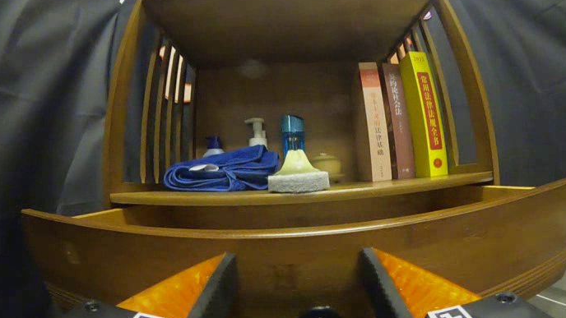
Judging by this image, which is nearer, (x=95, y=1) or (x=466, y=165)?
(x=466, y=165)

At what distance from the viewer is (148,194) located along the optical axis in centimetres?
36.1

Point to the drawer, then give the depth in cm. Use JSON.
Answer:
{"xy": [285, 254], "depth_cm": 15.4}

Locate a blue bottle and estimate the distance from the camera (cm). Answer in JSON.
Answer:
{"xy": [292, 132], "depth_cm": 61.8}

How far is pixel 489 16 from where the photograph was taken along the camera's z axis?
972 millimetres

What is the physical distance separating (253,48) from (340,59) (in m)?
0.248

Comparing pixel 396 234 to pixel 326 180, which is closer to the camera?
pixel 396 234

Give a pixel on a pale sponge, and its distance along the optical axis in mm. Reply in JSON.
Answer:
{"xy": [299, 176], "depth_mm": 318}

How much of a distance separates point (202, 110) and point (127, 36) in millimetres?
357

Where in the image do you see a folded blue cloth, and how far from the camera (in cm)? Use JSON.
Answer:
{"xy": [224, 168], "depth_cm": 42.1}

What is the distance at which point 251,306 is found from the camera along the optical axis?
0.151m

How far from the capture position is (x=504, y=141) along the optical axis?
0.905 meters

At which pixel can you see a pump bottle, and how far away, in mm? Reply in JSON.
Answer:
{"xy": [256, 132], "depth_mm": 657}

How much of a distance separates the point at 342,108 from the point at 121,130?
1.741 ft

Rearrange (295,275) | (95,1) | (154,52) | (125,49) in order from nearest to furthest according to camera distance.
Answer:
1. (295,275)
2. (125,49)
3. (154,52)
4. (95,1)

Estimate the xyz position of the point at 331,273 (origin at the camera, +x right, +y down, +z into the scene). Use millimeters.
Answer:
(29, 82, 152)

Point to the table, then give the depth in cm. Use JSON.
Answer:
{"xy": [417, 182], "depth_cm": 33.7}

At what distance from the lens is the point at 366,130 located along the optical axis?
20.50 inches

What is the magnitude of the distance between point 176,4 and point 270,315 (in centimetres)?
54.6

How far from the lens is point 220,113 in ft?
2.296

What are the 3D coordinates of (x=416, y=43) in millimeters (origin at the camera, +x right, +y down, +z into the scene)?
(290, -287, 485)

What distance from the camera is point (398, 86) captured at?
509mm

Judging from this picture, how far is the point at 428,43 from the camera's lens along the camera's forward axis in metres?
0.432
